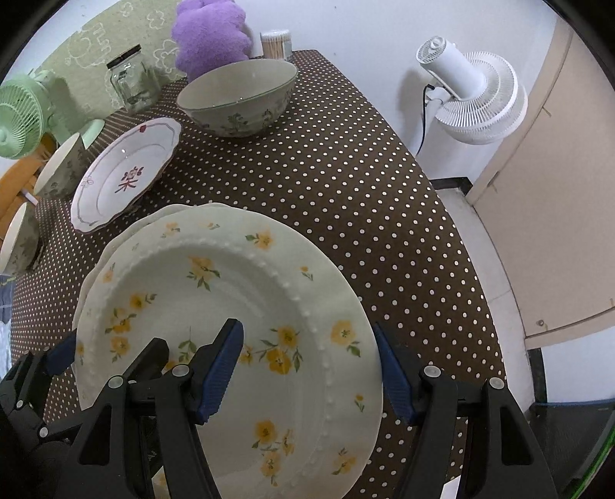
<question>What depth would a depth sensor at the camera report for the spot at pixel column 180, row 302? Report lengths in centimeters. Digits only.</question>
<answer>13.7</answer>
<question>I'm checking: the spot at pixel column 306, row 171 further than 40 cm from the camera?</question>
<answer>No</answer>
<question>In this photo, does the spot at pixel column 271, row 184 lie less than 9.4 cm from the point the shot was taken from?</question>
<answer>No</answer>
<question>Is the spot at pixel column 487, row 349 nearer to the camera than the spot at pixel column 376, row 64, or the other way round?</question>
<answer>spot at pixel column 487, row 349</answer>
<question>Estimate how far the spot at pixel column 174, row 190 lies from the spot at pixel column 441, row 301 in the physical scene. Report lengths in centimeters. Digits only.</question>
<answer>26.5</answer>
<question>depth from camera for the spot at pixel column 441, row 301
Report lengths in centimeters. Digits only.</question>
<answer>15.8</answer>
